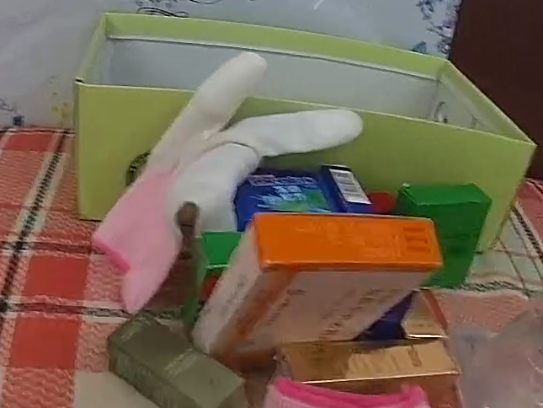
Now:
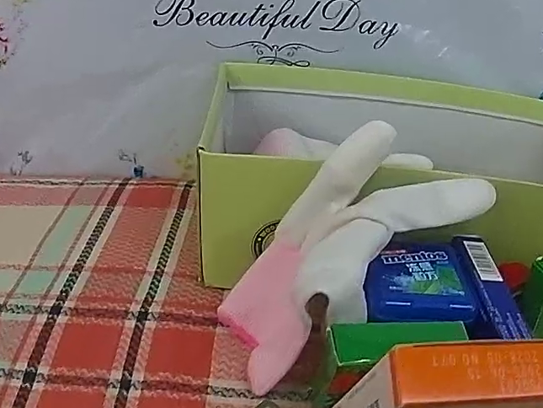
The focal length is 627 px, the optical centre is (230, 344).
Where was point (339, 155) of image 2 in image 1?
[211, 82]
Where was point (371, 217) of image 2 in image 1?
[241, 142]
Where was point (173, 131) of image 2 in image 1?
[52, 79]
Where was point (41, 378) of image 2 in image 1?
out of view
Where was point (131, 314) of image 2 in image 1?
[9, 244]
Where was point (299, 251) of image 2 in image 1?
[170, 176]
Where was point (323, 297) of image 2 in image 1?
[193, 206]
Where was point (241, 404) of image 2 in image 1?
[115, 322]
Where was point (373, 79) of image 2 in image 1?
[248, 29]
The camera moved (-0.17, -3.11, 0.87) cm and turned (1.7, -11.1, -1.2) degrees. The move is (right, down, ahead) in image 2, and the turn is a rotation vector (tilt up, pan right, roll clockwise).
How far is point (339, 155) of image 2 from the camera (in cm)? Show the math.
Match in image 1: (211, 82)
Lens distortion: too large to triangulate
Depth: about 28.4 cm
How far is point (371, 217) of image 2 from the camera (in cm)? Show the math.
Match in image 1: (241, 142)
Lens distortion: too large to triangulate
Depth: about 28.9 cm
